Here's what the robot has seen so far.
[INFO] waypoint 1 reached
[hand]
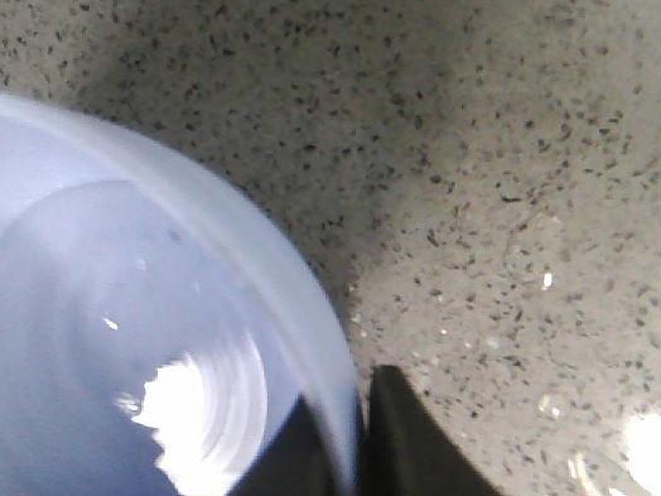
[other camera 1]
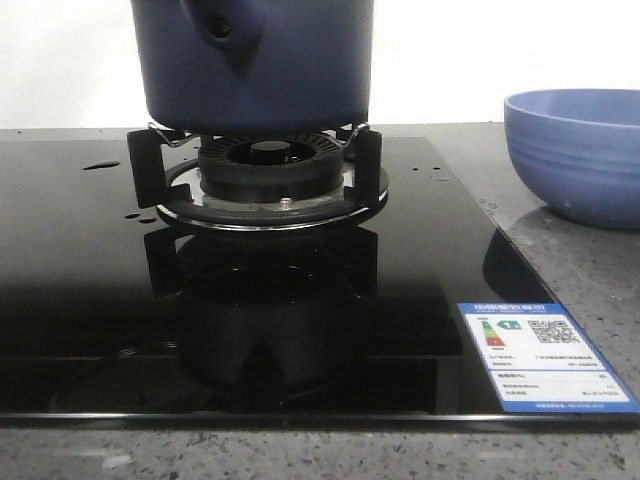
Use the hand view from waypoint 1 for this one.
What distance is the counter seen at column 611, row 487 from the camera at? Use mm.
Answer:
156
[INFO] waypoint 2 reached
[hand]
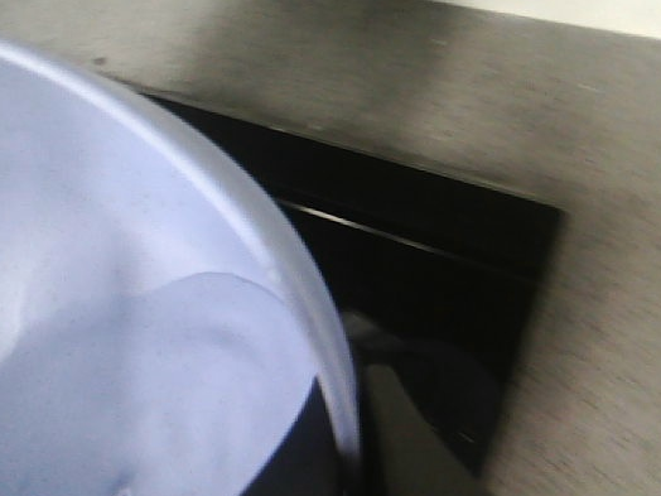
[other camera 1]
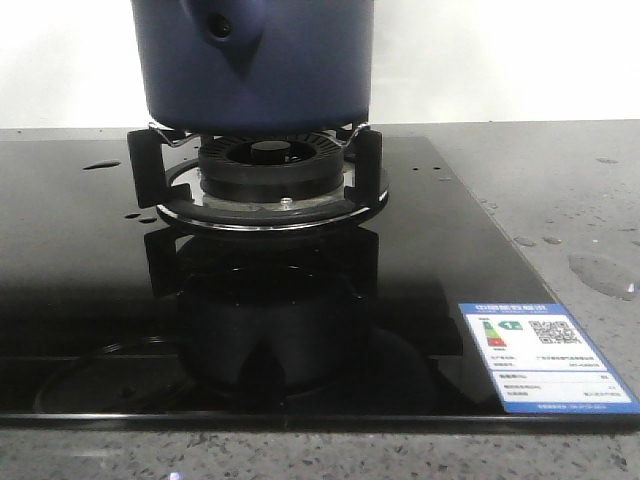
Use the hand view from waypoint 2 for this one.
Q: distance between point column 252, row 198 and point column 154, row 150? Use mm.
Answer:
26
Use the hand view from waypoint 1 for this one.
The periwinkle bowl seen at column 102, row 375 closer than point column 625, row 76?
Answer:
No.
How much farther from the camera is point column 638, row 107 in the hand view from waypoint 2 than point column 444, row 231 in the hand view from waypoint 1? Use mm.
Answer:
173
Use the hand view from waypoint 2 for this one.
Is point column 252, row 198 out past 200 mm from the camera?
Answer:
No.
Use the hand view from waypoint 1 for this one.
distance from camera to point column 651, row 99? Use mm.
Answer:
138
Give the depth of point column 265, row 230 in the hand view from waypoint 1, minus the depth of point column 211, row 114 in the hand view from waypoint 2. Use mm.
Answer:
-268
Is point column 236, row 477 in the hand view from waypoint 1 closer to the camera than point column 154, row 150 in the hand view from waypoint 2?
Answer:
No.
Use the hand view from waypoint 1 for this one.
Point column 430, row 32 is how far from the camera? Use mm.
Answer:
148
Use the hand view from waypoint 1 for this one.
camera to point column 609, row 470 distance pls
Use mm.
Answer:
155
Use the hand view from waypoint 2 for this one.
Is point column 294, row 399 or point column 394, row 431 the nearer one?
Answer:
point column 394, row 431
